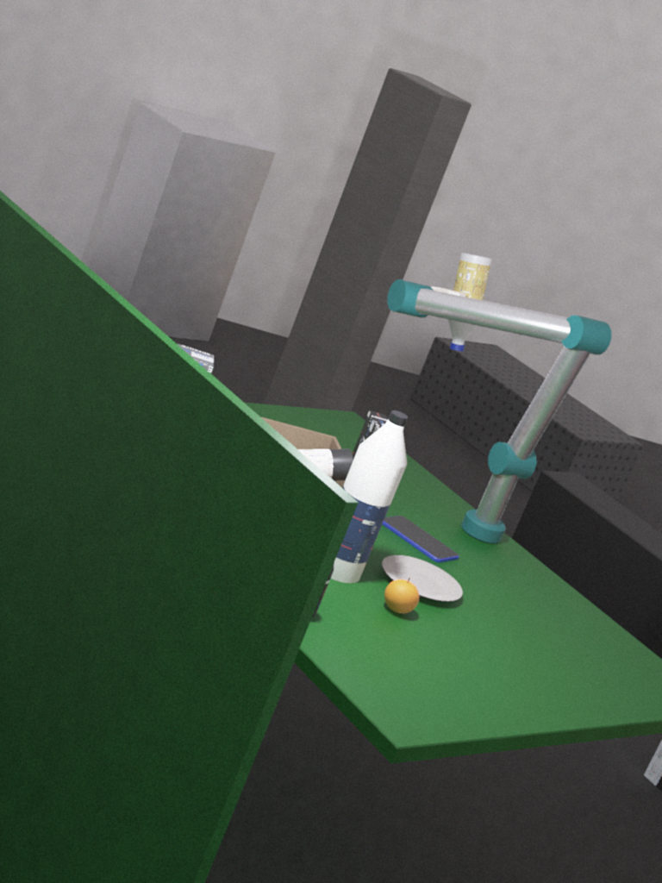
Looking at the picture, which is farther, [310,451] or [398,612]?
[310,451]

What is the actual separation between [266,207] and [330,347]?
59.88 inches

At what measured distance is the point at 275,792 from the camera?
129.77 inches

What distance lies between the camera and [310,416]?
11.494 ft

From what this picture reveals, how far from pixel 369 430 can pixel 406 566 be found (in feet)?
1.09

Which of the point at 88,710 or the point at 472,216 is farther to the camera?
the point at 472,216

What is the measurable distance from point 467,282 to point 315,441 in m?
0.49

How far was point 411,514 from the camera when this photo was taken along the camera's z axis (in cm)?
317.4

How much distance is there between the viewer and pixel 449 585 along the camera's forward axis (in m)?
2.88

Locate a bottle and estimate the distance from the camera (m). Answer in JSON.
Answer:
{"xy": [471, 287], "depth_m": 3.339}

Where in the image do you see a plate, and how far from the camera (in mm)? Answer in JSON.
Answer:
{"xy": [423, 577], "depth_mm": 2894}

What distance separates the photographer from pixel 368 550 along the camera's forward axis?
275.2 cm

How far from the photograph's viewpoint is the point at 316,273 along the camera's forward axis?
15.777 feet

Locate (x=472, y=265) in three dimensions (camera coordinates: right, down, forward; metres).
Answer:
(0.300, -0.372, 3.332)

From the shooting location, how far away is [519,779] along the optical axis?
371.8 centimetres

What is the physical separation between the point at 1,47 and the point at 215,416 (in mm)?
3895

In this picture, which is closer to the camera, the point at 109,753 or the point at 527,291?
the point at 109,753

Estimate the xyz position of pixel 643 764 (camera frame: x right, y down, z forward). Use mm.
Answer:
(797, 824, 4023)

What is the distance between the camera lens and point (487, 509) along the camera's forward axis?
3170 millimetres
